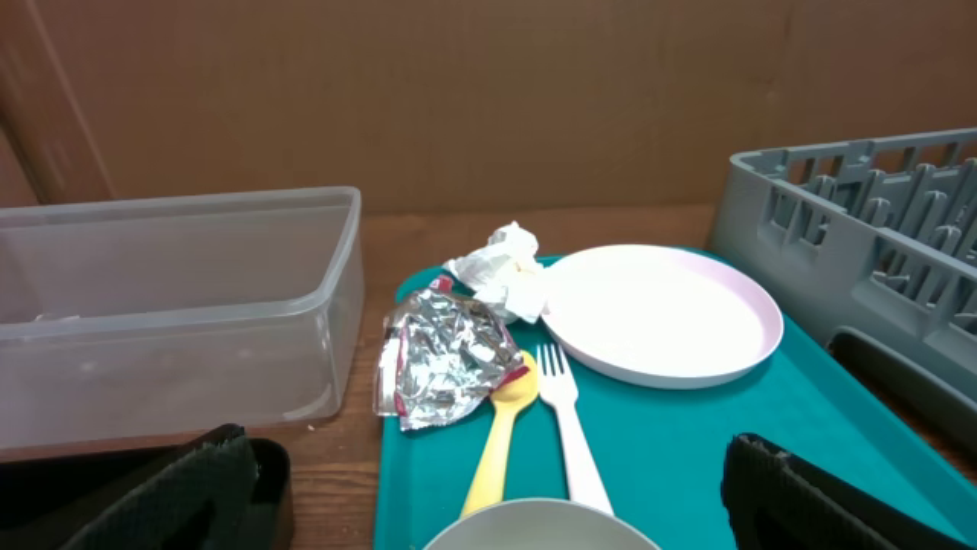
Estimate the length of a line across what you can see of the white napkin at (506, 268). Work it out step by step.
Real size ≈ 6.7 cm
Endpoints: (484, 247), (544, 304)
Size in pixels = √((544 − 484)² + (304 − 247)²) = 83 px
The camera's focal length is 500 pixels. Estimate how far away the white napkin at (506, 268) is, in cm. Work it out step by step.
Depth = focal length × real size / size in pixels = 500 × 6.7 / 83 = 40.4 cm
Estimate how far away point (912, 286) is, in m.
0.310
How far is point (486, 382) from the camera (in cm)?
30.9
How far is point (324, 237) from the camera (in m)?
0.416
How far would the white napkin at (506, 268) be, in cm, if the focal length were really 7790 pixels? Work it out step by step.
Depth = focal length × real size / size in pixels = 7790 × 6.7 / 83 = 628.8 cm
